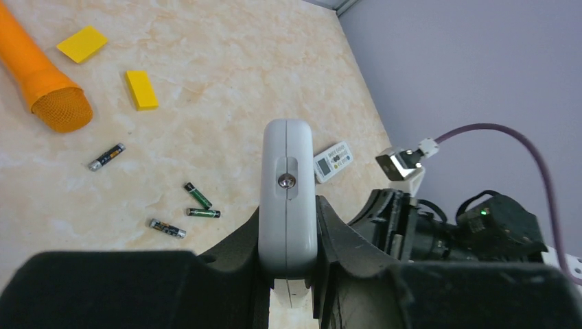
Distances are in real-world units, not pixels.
Pixel column 281, row 30 and pixel column 483, row 107 sit about 20.2 in from each other.
The camera is separated from pixel column 172, row 238 by 13.9 in.
Of pixel column 455, row 94 and pixel column 281, row 30, the one in front from the camera's view is pixel column 281, row 30.
Measured from the camera, the farther of pixel column 233, row 98 and pixel column 340, row 266 is pixel column 233, row 98.
From the camera's viewpoint, the farther of pixel column 483, row 107 and pixel column 400, row 182 is pixel column 483, row 107.
The segment joining pixel column 233, row 98 and pixel column 172, row 238 has a length of 9.6 in.
